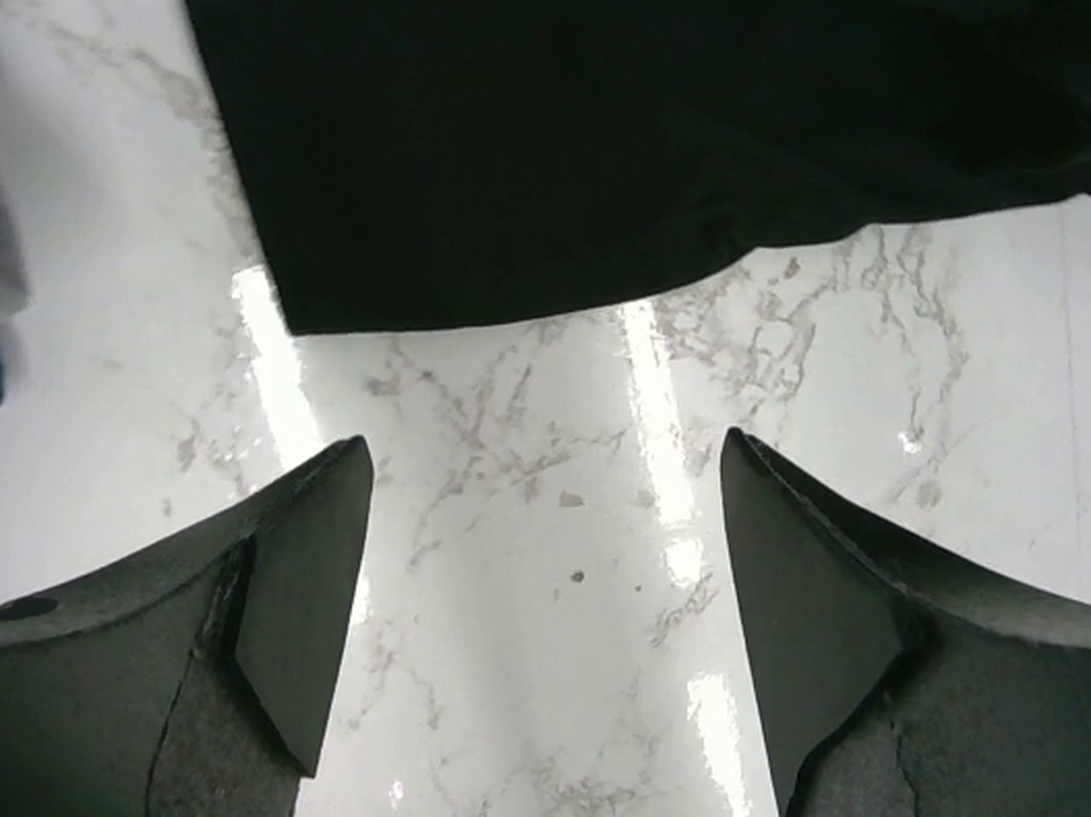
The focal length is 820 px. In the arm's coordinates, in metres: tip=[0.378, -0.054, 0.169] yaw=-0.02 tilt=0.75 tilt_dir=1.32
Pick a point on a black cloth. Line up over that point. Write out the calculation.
Black cloth: pixel (508, 114)
Spot straight below the gripper: (459, 343)
Offset right in the image ≈ 0.017 m
Offset up in the image ≈ 0.081 m
Image right, in the arm's axes = (cos(yaw), sin(yaw)) = (cos(-0.02), sin(-0.02)) = (1.000, -0.020)
Image up, in the arm's axes = (-sin(yaw), cos(yaw)) = (0.020, 1.000)
Move = offset right * image right + offset up * image up = 0.017 * (1.000, -0.020) + 0.081 * (0.020, 1.000) = (0.019, 0.081) m
Target = tip + move = (0.378, -0.054) + (0.019, 0.081) = (0.397, 0.027) m
Distance to move = sqrt(0.019^2 + 0.081^2) = 0.083 m
Already lined up (within 0.02 m)? 0.083 >= 0.02, so no
